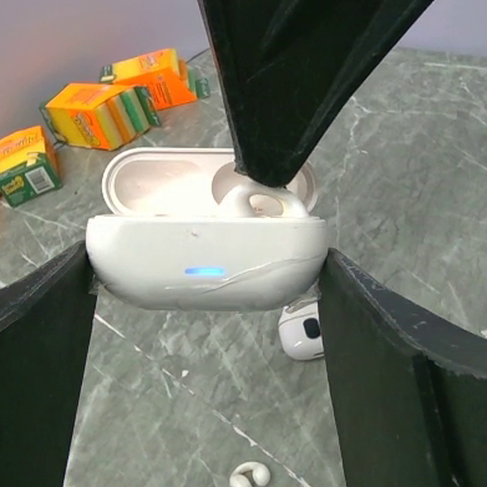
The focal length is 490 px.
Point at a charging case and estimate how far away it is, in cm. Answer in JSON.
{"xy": [196, 238], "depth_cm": 12.7}
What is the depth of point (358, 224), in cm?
49.3
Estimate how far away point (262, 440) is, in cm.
35.4
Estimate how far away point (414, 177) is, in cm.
52.7
